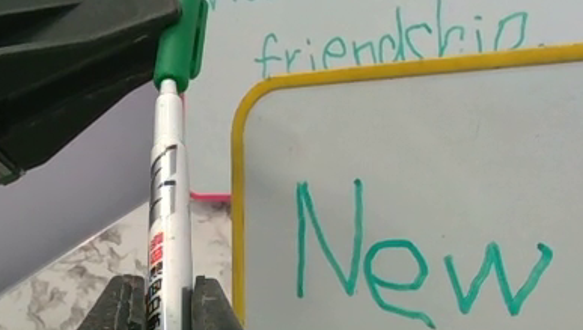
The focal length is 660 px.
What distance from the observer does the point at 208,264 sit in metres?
0.595

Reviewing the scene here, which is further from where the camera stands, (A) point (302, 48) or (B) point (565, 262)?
(A) point (302, 48)

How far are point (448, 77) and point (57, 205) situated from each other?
56.3 centimetres

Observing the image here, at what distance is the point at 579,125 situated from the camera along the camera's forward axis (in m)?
0.233

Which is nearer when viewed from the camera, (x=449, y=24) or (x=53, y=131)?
(x=53, y=131)

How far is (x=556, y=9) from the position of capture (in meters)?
0.517

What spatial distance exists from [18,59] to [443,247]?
16.5 centimetres

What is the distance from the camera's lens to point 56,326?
1.895 feet

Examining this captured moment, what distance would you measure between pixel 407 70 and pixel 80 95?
124 mm

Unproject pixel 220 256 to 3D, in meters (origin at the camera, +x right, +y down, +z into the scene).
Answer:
(-0.067, 0.085, 0.599)

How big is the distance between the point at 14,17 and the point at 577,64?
0.188 meters

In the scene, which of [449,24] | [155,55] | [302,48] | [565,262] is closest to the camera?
[155,55]

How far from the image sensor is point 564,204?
23.5 centimetres

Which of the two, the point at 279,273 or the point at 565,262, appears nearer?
the point at 565,262

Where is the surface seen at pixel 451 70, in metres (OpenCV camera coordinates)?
(0.057, -0.034, 0.254)

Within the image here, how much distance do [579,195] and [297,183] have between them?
0.106m

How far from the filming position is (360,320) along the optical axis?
27.0 centimetres

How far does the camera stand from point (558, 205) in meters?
0.236

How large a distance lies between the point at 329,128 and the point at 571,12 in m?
0.313

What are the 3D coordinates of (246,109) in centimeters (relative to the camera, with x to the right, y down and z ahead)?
(-2.1, -2.5, 29.7)

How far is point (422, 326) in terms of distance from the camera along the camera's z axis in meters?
0.258

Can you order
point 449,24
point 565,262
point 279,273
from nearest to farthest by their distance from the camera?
point 565,262
point 279,273
point 449,24

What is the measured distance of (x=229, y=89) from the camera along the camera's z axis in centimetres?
64.6
